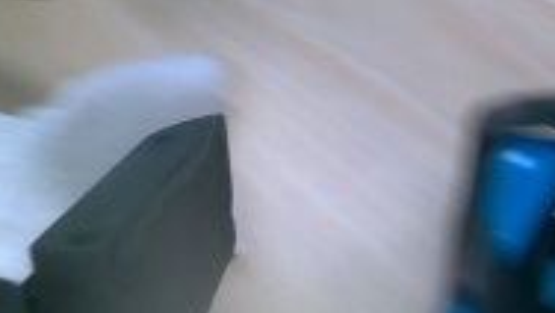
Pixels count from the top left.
### Determine whether the spot at 219,22 or the spot at 264,214 is closer to the camera.
(a) the spot at 219,22
(b) the spot at 264,214
b

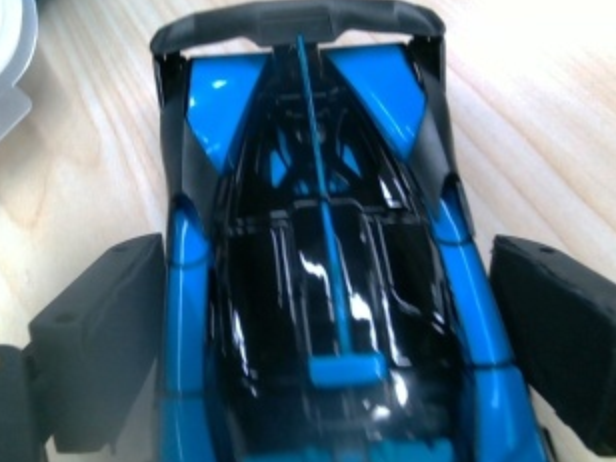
### Determine whether the spot at 103,413 or the spot at 75,203 is closer to the camera.
(a) the spot at 75,203
(b) the spot at 103,413
b

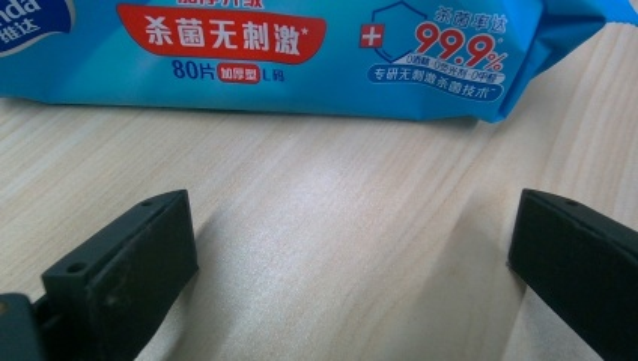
### Determine whether the spot at 601,223 or the spot at 450,330 is closer to the camera.
(a) the spot at 601,223
(b) the spot at 450,330
a

